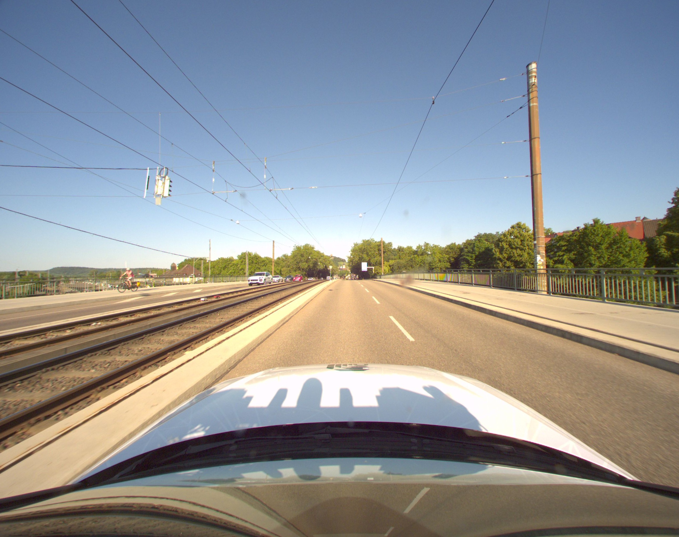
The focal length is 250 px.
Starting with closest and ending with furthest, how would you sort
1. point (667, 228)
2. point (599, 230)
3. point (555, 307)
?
point (555, 307) < point (599, 230) < point (667, 228)

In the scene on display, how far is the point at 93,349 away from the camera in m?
4.78

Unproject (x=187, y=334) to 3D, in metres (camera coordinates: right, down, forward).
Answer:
(-3.79, 1.62, 6.17)

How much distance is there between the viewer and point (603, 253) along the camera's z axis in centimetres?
3064

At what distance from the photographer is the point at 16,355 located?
15.6 ft

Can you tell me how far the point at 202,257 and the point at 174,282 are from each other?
4.93 m

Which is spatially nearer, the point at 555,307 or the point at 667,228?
the point at 555,307

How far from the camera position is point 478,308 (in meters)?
9.03

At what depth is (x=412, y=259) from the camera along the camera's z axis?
77176 millimetres

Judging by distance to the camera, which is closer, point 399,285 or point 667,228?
point 399,285

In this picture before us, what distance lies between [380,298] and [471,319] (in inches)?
224

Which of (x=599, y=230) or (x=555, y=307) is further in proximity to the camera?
(x=599, y=230)

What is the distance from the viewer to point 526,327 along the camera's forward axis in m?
6.44

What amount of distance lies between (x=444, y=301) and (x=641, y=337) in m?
7.02

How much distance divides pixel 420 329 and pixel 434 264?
242 ft

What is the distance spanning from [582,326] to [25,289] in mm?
27514

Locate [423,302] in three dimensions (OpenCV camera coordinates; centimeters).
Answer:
(359, 156, 1145)

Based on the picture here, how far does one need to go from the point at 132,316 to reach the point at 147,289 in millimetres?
17246

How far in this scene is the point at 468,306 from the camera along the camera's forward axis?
9.83 metres

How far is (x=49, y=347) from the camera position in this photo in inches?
209

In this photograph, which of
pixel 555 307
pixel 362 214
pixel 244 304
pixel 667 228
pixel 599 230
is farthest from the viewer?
pixel 667 228

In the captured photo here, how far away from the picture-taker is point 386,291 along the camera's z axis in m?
16.9

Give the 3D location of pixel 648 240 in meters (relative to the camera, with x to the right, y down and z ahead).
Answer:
(43.76, -3.83, 36.57)
